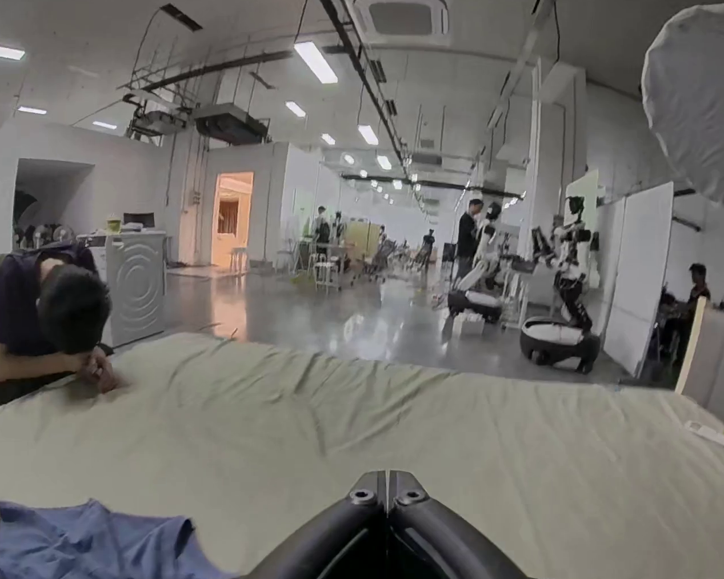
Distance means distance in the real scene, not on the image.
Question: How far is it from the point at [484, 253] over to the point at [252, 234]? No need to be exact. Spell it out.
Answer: five hundred nineteen centimetres

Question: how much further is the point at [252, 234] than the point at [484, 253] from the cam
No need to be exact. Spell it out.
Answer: three hundred twenty-four centimetres

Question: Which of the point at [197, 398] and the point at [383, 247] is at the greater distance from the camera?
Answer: the point at [383, 247]

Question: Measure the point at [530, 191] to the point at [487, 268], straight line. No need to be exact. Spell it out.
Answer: two hundred sixty-eight centimetres

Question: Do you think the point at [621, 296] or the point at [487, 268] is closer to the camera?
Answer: the point at [621, 296]

